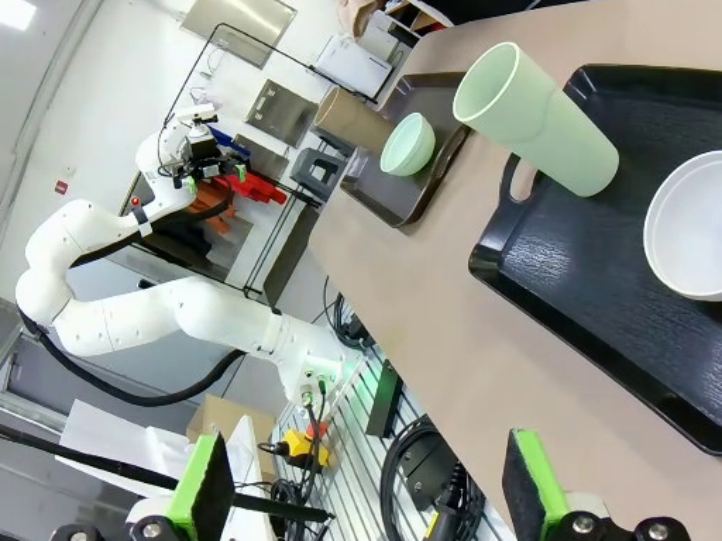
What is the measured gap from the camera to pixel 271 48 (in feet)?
13.141

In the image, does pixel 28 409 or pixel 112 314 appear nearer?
pixel 112 314

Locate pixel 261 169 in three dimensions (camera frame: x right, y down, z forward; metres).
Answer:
(-0.879, -0.897, 4.427)

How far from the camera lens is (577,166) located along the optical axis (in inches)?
17.58

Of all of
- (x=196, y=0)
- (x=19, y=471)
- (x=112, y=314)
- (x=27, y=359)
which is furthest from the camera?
(x=27, y=359)

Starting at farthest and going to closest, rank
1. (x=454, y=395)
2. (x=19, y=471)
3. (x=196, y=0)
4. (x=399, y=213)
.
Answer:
(x=196, y=0), (x=19, y=471), (x=399, y=213), (x=454, y=395)

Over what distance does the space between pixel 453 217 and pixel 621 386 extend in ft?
1.260

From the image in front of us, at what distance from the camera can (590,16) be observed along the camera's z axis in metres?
0.596

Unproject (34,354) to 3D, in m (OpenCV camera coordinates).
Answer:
(-3.094, 0.765, 4.126)

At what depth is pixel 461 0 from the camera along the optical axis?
2.992ft

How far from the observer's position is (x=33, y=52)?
2.961m

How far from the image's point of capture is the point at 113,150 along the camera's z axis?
3.987 metres

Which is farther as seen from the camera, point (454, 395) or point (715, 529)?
point (454, 395)

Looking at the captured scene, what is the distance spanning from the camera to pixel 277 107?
4255mm

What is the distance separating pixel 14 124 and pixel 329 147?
2.624 meters

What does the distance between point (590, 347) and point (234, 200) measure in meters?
4.456

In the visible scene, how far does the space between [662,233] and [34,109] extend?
4.418 meters

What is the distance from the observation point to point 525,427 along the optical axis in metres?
0.441

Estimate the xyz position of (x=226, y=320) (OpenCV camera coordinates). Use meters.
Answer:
(-0.267, 0.098, 0.986)

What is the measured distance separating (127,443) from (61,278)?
51.8 centimetres

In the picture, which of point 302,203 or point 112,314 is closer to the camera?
point 112,314

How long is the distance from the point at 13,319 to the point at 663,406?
5264 millimetres

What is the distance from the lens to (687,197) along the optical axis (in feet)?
1.096
